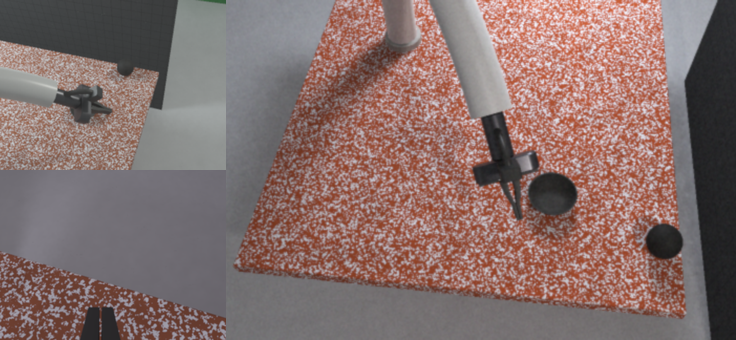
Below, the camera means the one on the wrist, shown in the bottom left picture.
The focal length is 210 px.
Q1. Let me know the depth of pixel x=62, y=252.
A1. approx. 108.3 cm

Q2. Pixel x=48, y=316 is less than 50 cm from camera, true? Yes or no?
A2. yes

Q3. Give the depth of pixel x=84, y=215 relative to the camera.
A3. approx. 123.1 cm

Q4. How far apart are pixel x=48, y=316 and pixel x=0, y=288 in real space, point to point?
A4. approx. 7.7 cm

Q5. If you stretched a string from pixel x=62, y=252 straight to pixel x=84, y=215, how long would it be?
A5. approx. 28.1 cm

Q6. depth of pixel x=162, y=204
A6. approx. 124.6 cm

